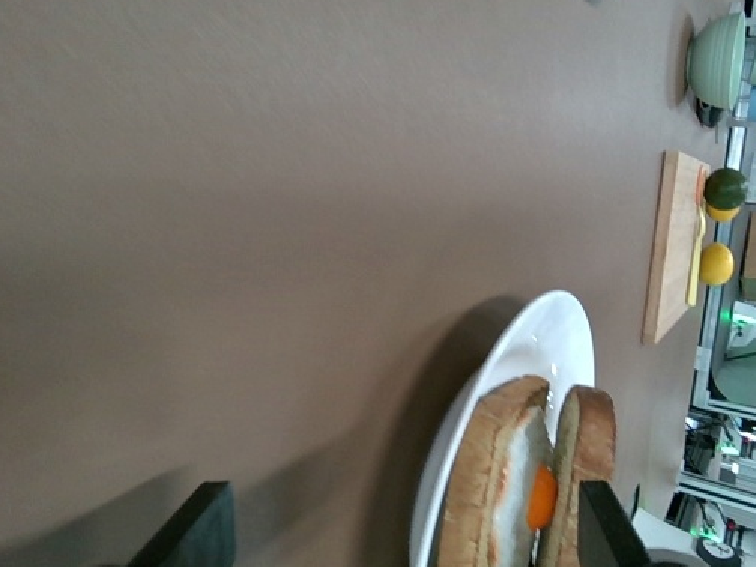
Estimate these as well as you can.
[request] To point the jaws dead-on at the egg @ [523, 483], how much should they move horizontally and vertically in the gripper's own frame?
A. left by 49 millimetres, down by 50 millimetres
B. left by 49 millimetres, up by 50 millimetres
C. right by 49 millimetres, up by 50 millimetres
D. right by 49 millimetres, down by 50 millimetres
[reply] D
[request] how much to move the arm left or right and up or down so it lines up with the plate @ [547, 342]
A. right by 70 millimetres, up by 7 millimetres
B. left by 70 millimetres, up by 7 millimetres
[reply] A
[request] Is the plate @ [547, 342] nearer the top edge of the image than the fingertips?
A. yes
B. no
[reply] A
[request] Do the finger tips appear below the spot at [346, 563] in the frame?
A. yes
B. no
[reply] B
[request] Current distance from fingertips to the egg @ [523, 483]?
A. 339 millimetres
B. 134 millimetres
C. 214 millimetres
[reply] B
